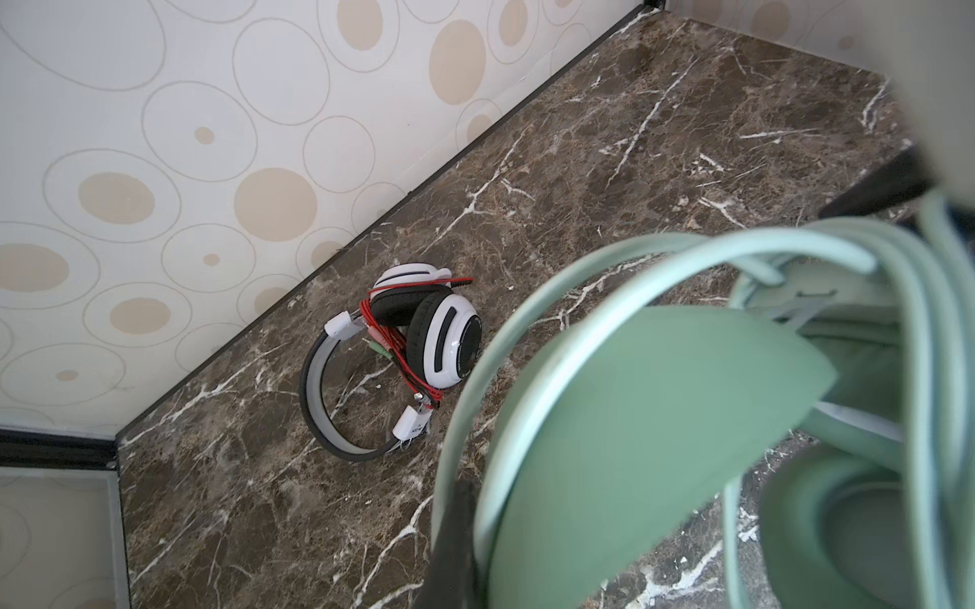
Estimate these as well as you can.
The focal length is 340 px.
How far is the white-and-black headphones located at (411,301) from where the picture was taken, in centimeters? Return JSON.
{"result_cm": 36.8}
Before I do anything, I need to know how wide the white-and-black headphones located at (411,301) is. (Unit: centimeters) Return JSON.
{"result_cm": 15.4}
